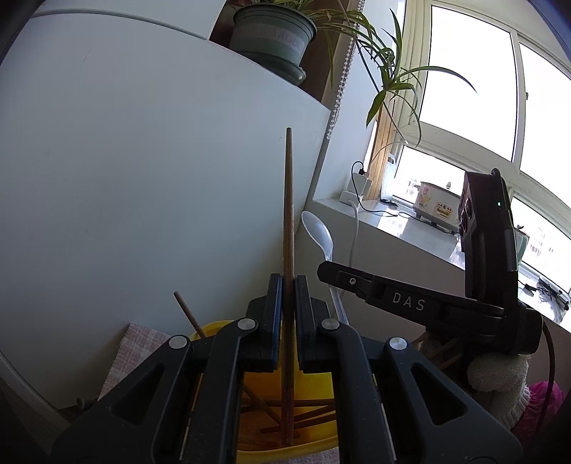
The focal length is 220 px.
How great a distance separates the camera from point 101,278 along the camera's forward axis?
176 mm

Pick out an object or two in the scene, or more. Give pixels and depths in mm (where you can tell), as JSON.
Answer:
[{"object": "yellow utensil cup", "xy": [321, 386]}, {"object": "potted plant", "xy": [271, 39], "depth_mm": 241}, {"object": "white cabinet door", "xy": [143, 178], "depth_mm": 186}, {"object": "brown wooden chopstick", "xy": [288, 214]}, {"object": "spoon", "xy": [318, 232], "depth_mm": 206}]

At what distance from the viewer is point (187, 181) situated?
23.3cm

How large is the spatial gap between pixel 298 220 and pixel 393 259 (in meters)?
0.223

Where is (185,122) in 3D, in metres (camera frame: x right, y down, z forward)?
(-0.107, -0.109, 0.197)

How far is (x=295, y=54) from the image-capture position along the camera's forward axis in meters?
0.273

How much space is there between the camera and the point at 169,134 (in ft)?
0.620

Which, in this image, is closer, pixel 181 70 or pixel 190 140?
pixel 181 70

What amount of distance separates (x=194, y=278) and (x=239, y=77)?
0.285 meters

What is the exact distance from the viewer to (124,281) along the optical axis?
20.4 centimetres

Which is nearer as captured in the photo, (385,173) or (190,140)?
(190,140)

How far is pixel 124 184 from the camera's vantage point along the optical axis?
0.170m

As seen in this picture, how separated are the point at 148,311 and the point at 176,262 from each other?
8.6 cm

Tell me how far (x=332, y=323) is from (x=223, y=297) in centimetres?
34.5

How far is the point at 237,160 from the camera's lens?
0.281 metres

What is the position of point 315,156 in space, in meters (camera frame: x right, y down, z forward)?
(0.060, -0.143, 0.437)

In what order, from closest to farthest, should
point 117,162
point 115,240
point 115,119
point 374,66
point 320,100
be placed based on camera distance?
point 115,119 < point 117,162 < point 115,240 < point 320,100 < point 374,66

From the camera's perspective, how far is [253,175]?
0.318 meters
